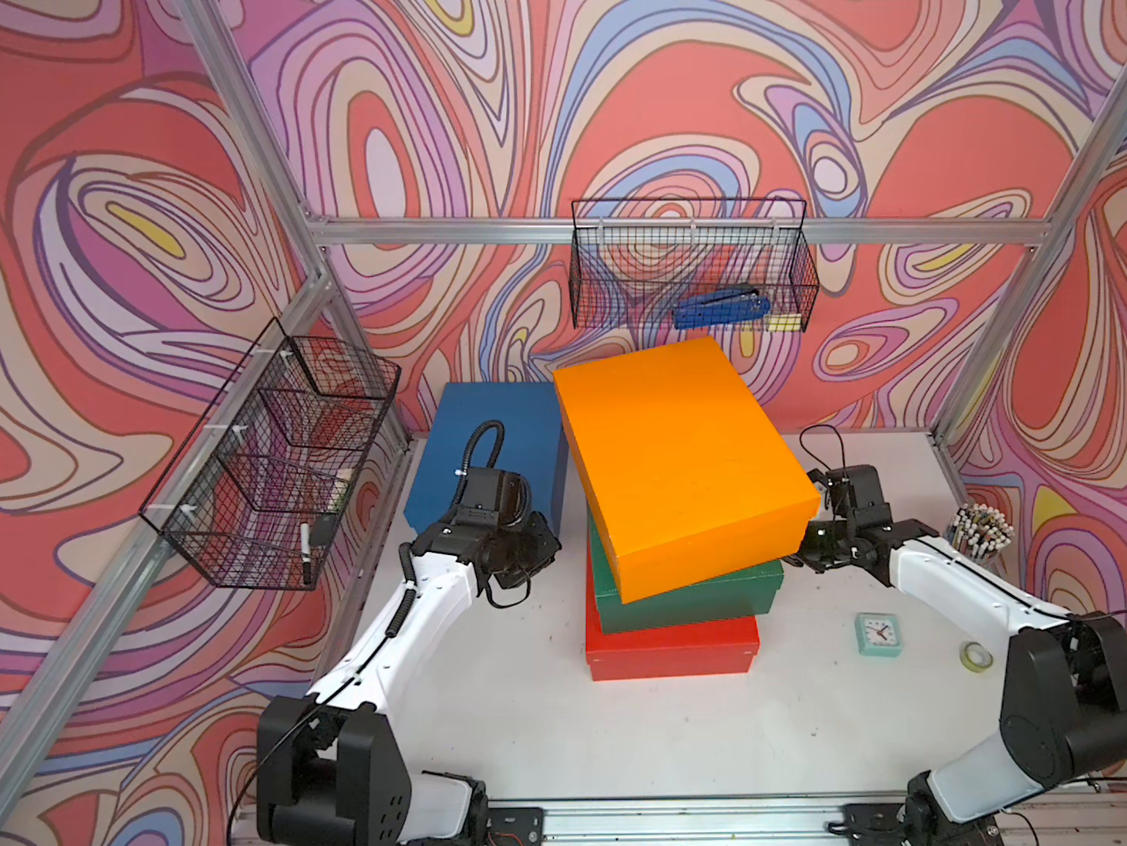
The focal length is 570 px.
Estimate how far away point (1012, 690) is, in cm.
47.6
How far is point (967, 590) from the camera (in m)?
0.55
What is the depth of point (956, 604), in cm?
55.7
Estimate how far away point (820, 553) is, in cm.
77.5
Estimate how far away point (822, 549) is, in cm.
77.0
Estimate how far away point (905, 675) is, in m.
0.91
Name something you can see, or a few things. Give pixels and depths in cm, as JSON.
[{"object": "small mint green clock", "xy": [877, 635], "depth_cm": 91.4}, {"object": "blue stapler in basket", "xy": [724, 306], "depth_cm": 83.0}]
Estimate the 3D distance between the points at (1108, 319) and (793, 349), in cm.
48.7
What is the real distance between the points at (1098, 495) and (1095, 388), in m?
0.16
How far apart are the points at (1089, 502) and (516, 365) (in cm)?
100.9
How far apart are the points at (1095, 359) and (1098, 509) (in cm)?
22.2
